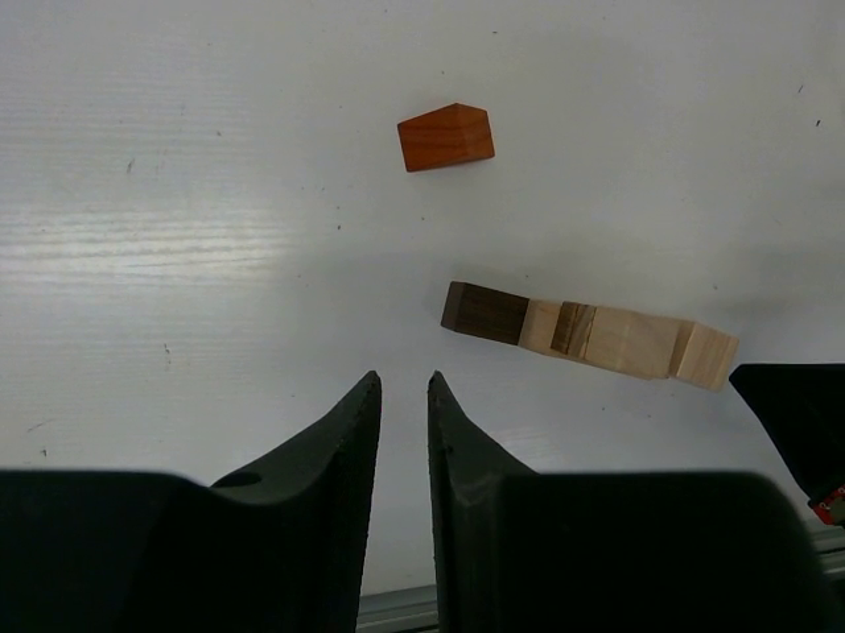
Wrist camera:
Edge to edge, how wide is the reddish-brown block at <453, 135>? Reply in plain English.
3.0 centimetres

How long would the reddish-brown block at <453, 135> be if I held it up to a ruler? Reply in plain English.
5.5 centimetres, roughly.

